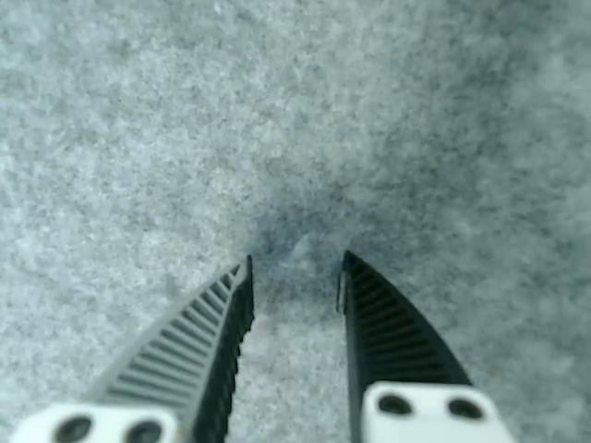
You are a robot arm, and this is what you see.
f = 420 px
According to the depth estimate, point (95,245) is 127 millimetres from the camera.
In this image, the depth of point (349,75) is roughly 110 millimetres.
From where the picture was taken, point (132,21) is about 111 millimetres away.
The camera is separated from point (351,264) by 116 millimetres.
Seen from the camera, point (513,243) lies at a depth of 118 millimetres.
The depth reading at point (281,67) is 111 millimetres.
